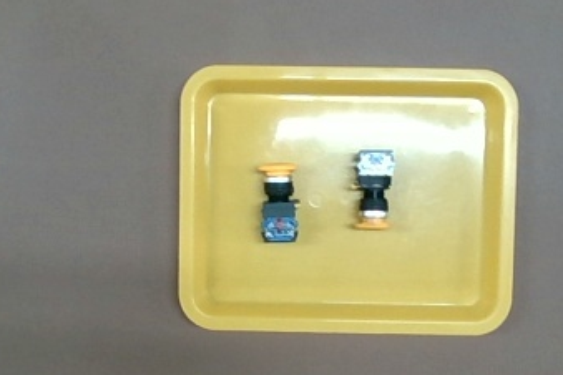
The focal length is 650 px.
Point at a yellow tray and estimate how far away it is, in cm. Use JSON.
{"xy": [434, 272], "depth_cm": 66.5}
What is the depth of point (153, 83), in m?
0.665
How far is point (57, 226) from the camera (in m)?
0.674
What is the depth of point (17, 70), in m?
0.668
